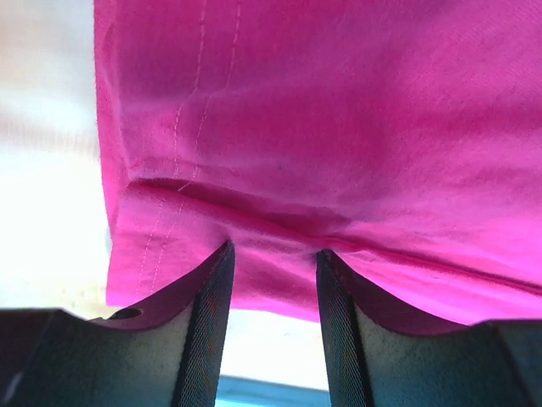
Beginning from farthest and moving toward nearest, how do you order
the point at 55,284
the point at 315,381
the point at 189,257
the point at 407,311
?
the point at 315,381 > the point at 55,284 > the point at 189,257 > the point at 407,311

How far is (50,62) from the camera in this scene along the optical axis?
0.295ft

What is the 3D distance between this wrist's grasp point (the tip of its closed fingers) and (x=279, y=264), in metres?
0.009

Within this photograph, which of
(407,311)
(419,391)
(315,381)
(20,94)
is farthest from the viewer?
(315,381)

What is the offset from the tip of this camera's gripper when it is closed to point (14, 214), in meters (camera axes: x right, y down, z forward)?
(-0.120, -0.016, 0.002)

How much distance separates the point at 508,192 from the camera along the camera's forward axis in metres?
0.107

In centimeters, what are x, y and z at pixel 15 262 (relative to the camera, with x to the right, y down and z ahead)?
(-15.2, 3.3, 19.0)

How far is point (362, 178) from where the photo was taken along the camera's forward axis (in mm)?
107

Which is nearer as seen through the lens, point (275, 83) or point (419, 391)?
point (419, 391)

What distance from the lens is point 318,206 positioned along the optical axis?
122 mm

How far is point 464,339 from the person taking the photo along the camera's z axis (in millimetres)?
38

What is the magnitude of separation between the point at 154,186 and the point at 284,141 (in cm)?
5.3

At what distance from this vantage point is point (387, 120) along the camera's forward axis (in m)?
0.095

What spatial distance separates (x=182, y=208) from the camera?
125 millimetres

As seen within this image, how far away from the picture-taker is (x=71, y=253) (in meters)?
0.176

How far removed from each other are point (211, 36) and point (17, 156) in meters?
0.092

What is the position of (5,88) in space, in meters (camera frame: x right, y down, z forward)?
(-0.081, -0.035, 0.098)

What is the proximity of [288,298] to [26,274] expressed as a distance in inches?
6.40

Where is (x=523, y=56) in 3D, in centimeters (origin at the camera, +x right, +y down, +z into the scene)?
(5.9, -3.6, 7.8)

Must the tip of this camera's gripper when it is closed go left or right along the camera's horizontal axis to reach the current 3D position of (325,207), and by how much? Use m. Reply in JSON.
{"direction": "right", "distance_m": 0.019}

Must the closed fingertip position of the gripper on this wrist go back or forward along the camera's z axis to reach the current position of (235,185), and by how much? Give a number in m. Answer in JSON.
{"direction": "back", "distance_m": 0.032}

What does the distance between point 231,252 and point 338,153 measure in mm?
62

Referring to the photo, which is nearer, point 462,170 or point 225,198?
point 462,170

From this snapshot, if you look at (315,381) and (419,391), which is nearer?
(419,391)

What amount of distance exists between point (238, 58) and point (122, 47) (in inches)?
1.15

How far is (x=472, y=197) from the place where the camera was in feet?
0.358

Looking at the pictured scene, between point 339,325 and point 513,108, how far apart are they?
0.247 ft
